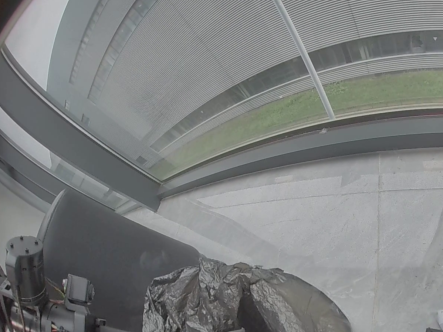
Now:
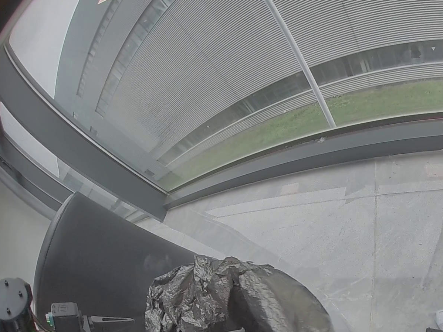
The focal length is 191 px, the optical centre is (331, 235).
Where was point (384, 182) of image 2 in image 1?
[388, 178]
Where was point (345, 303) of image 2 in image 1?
[347, 301]
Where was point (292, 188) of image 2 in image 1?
[292, 180]
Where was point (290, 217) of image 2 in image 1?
[290, 210]
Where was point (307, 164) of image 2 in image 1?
[308, 156]
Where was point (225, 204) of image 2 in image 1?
[221, 195]
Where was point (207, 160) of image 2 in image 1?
[202, 148]
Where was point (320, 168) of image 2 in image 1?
[322, 160]
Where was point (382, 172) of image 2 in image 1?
[386, 167]
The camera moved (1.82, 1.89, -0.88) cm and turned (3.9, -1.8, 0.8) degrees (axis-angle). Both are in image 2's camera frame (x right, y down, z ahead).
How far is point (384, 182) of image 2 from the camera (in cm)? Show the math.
Same point in image 1: (388, 178)
Lens distortion: small
Without the rotation = (388, 178) rotated by (-3.9, 1.8, -0.8) degrees = (393, 191)
Disparity in x = 393 - 384 = 9 px, too small to triangulate
Depth by eye ≈ 43.4 cm
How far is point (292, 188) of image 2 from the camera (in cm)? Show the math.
Same point in image 1: (292, 180)
Lens distortion: small
Without the rotation = (292, 180) rotated by (-3.9, 1.8, -0.8) degrees = (298, 195)
Disparity in y = 195 - 188 = 7 px, too small to triangulate
Depth by eye ≈ 54.0 cm
